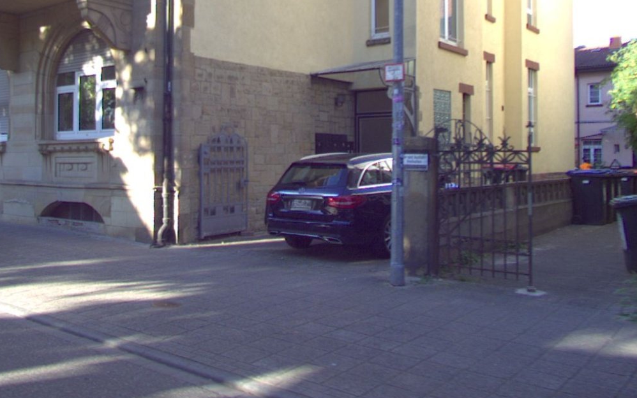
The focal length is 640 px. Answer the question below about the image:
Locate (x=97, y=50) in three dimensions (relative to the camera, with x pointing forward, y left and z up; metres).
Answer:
(11.09, 4.04, 2.63)

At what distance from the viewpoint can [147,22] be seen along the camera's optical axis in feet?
32.6

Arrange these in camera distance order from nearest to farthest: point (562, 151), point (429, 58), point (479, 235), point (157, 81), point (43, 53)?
point (479, 235) < point (157, 81) < point (43, 53) < point (429, 58) < point (562, 151)

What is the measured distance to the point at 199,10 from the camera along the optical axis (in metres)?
10.2

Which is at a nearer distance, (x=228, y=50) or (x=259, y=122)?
(x=228, y=50)

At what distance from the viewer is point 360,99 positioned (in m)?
14.8

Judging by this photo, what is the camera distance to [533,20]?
20675mm

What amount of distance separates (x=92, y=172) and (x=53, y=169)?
1.17m

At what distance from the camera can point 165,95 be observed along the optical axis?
10.1 metres

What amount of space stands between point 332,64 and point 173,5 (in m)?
4.50

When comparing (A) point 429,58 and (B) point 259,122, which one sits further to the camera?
(A) point 429,58

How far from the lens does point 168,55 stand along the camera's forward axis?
394 inches

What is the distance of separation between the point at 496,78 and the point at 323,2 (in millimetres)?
7649

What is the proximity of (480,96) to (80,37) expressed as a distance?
1005cm

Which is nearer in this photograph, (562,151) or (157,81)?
(157,81)

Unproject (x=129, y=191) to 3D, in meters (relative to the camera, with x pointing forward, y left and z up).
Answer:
(10.24, 3.12, 0.11)

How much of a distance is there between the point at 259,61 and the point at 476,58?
699 cm

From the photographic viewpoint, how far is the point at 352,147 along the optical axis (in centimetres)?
1484

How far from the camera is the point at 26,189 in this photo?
11944mm

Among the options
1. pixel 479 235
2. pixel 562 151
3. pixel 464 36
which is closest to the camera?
pixel 479 235

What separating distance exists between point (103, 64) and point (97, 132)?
2518 millimetres

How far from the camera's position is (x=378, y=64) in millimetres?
14117

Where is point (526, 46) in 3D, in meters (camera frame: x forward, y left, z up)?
(19.67, -6.15, 4.45)
